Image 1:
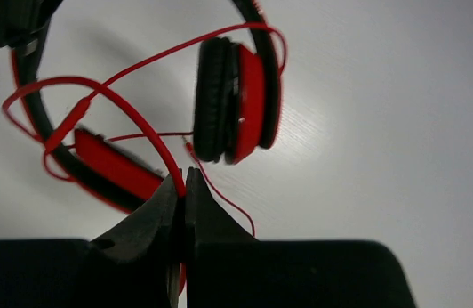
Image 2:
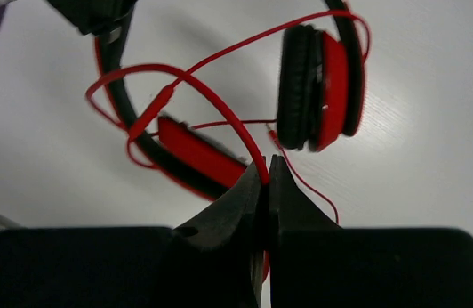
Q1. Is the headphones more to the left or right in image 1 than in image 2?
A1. left

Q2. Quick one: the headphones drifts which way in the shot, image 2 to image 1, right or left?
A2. left

